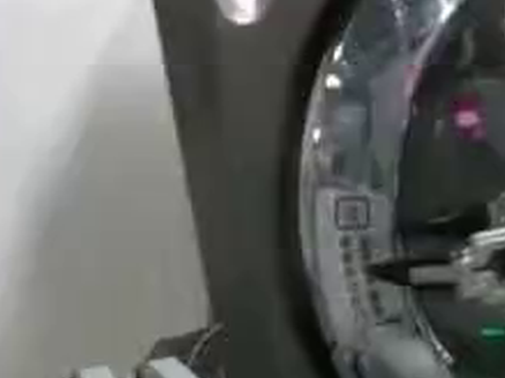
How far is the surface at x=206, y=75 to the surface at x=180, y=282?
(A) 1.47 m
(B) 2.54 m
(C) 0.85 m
(C)

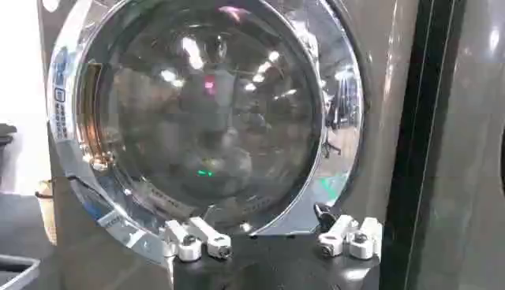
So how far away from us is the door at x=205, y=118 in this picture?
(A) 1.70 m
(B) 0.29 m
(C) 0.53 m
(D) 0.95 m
(C)

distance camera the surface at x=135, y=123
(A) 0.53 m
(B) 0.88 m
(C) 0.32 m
(A)

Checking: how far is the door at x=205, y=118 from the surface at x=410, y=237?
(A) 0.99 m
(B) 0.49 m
(B)

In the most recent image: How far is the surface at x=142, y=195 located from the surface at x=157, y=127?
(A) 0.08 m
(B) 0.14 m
(B)

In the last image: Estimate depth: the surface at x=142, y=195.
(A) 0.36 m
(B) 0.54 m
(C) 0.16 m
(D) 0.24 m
(B)

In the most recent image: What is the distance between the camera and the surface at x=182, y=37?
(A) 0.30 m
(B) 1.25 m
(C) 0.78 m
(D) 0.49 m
(D)

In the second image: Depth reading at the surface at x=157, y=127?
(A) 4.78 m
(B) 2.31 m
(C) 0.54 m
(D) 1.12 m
(C)

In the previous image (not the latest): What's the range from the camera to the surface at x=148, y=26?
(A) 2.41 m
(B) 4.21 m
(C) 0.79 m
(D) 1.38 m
(D)

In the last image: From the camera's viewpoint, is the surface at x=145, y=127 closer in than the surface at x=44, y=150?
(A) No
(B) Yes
(B)

